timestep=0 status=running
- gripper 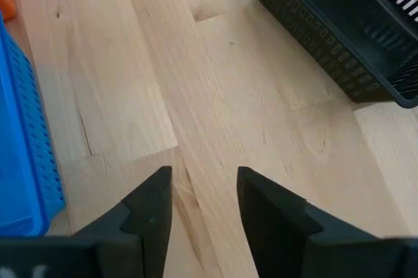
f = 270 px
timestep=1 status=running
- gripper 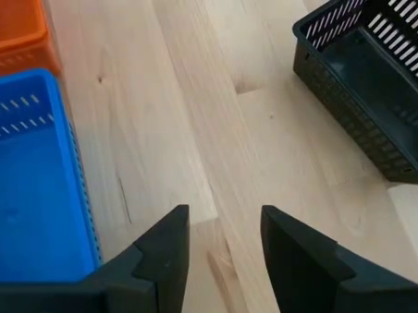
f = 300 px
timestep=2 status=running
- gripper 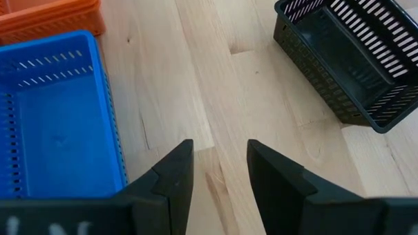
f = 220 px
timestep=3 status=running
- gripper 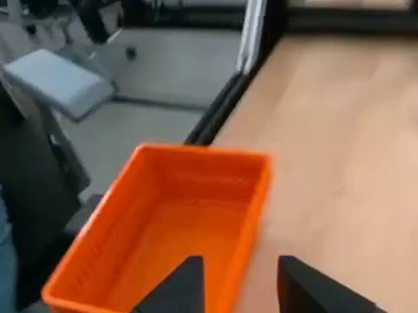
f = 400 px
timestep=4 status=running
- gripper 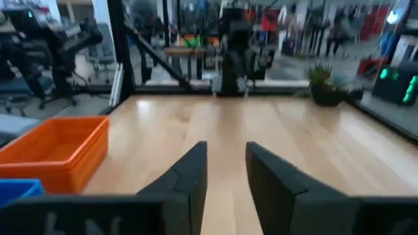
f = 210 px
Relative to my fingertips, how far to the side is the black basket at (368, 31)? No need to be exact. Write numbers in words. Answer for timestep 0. Right by fifteen centimetres.
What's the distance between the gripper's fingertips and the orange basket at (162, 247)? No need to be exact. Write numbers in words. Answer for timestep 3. Twenty-two centimetres.
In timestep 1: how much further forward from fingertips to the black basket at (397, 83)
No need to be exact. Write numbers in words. Nineteen centimetres.
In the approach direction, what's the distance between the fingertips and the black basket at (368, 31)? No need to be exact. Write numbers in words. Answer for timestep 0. Fifteen centimetres.
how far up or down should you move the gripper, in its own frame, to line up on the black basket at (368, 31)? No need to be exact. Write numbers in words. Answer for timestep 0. Up by six centimetres.
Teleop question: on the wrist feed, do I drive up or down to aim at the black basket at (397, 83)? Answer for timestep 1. Up.
